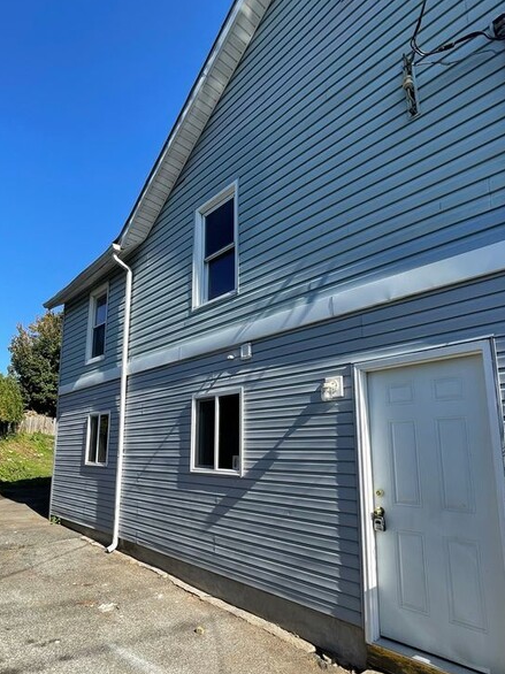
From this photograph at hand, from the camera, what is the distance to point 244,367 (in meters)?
5.13

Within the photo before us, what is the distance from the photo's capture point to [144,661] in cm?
336

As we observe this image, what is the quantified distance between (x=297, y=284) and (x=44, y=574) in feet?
18.8

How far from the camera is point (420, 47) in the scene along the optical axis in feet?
13.6

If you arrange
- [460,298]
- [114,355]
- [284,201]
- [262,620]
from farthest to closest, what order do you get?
[114,355]
[284,201]
[262,620]
[460,298]

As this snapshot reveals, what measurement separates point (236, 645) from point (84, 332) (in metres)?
7.98

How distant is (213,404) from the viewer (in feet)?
18.7

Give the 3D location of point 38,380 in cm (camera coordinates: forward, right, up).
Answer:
(2712, -1483, -314)

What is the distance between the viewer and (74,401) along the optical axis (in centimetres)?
966

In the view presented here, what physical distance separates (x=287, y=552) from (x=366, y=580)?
3.31 ft

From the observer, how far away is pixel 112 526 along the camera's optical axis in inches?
286

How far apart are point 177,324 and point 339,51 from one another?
413 cm

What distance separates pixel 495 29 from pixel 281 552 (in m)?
5.07

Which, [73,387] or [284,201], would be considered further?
[73,387]

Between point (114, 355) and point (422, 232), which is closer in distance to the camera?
point (422, 232)

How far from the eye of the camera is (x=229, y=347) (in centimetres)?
543

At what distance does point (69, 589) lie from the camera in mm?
5125

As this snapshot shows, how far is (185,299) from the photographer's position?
21.8 ft

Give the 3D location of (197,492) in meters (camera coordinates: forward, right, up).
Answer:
(5.50, -0.80, -2.26)

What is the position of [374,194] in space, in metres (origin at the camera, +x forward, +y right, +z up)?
(4.15, 1.19, 1.36)

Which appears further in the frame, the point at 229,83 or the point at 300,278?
the point at 229,83

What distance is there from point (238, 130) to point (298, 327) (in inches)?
137

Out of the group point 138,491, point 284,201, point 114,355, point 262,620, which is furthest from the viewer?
point 114,355
